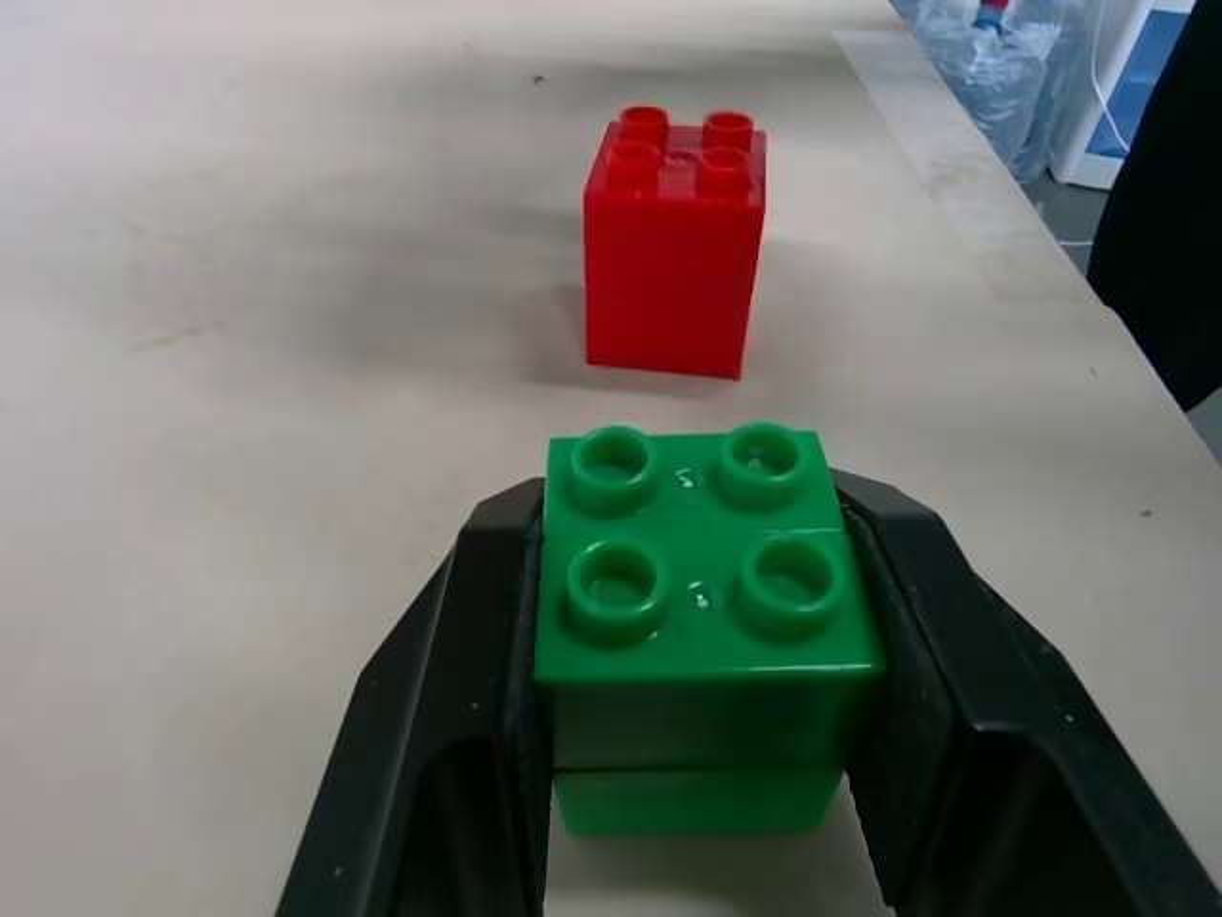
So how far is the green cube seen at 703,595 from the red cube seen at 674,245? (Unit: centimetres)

Close to 7.9 cm.

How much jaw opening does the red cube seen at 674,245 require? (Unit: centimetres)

About 3.1 cm, judging by the image.

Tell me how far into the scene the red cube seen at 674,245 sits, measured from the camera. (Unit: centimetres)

It's 13.2 cm away.

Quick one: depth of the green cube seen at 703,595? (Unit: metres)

Looks like 0.072 m.

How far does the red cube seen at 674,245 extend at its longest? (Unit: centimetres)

I'd guess 4.8 cm.

